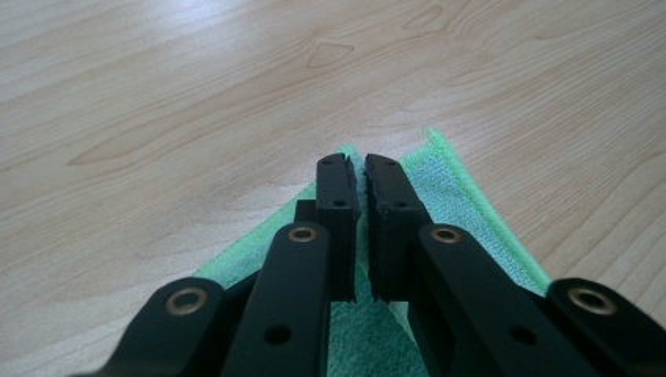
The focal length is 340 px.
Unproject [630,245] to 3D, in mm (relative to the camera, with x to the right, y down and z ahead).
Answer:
(150, 29, 170)

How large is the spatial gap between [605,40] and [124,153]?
0.996 feet

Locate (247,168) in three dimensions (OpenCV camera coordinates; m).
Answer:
(-0.041, -0.009, 0.162)

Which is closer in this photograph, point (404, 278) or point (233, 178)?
point (404, 278)

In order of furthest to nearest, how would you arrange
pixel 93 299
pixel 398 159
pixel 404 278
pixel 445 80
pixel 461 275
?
1. pixel 445 80
2. pixel 398 159
3. pixel 93 299
4. pixel 404 278
5. pixel 461 275

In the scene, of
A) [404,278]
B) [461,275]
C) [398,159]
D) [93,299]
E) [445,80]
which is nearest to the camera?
[461,275]

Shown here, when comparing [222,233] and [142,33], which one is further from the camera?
[142,33]

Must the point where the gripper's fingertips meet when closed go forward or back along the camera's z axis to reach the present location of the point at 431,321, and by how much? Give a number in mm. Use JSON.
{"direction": "back", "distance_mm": 35}

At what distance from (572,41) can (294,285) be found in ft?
0.858

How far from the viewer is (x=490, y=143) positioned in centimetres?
18.5

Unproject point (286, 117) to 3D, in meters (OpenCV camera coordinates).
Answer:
(-0.024, -0.037, 0.176)

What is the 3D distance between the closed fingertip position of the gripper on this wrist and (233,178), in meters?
0.073

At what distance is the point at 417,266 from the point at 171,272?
0.107m

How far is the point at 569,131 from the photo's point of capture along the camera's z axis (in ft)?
0.640

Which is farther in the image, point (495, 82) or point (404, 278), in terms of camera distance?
point (495, 82)

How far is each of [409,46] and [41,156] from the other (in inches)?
7.84

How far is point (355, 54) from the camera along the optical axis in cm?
19.9

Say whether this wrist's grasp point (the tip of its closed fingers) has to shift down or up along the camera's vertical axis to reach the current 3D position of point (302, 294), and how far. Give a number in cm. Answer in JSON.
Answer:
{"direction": "down", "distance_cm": 2.3}

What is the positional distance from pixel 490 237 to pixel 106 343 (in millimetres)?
165

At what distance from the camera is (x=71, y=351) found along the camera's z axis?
0.125m

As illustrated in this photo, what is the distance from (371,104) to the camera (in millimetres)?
186

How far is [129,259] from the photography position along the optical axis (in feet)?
0.460

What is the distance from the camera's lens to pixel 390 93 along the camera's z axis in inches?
7.48

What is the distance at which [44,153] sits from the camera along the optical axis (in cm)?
15.4

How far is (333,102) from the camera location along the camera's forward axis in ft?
0.601

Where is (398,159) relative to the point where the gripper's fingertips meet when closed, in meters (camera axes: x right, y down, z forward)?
(0.028, -0.010, 0.066)

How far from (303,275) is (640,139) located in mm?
234
